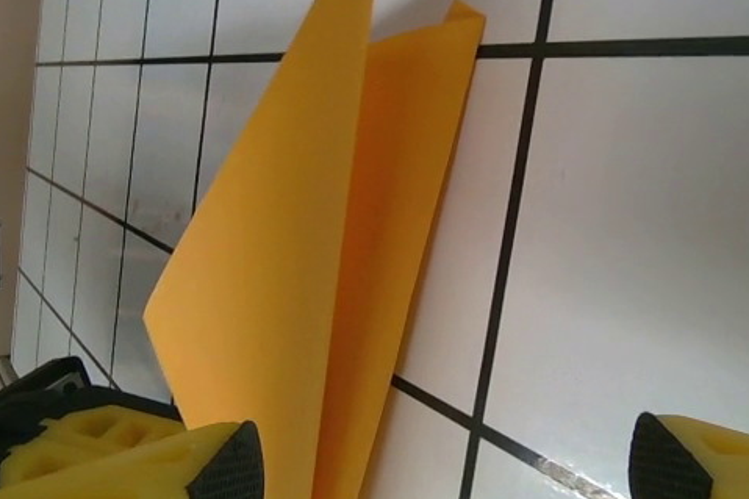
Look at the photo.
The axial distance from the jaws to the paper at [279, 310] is 5.2 centimeters.
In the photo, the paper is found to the left of the gripper.
